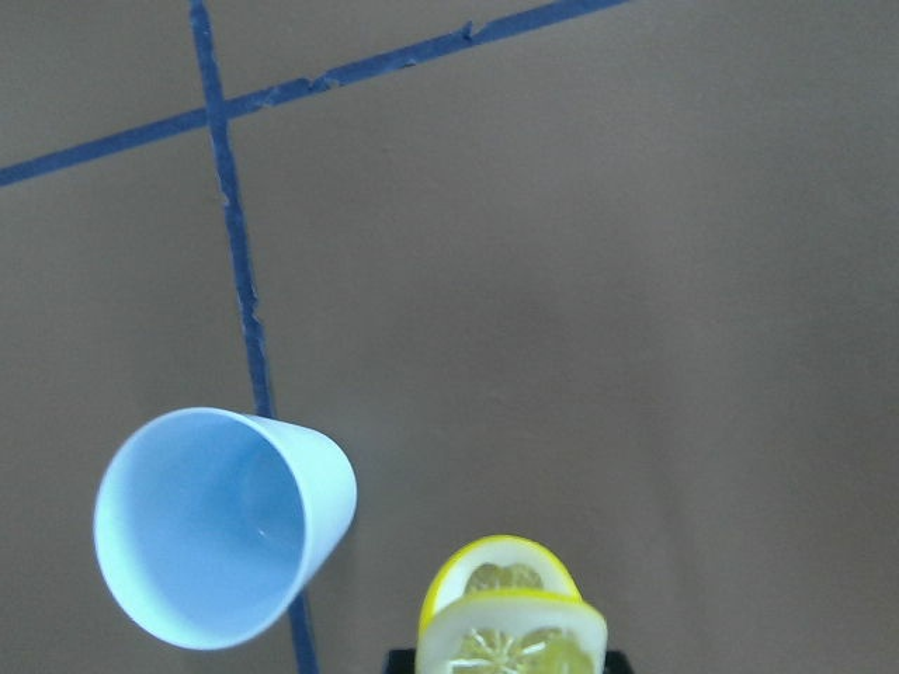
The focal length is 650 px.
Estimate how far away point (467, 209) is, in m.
0.294
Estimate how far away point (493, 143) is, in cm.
29.5
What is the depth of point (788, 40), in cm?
27.7
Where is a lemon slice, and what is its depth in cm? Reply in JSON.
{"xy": [495, 562], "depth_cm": 15.1}
